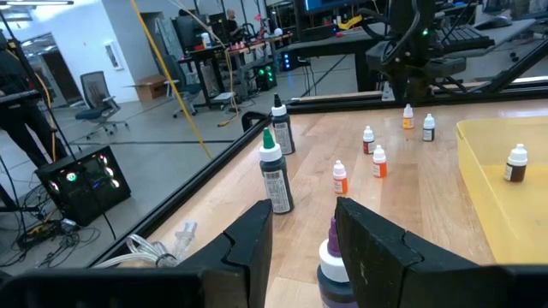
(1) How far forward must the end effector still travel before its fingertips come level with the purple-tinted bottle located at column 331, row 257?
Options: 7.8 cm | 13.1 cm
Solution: 7.8 cm
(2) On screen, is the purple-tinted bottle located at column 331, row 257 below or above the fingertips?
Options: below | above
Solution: below
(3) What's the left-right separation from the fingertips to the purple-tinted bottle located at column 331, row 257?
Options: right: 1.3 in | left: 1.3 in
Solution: right: 1.3 in
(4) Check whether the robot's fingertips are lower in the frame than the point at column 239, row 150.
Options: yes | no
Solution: yes
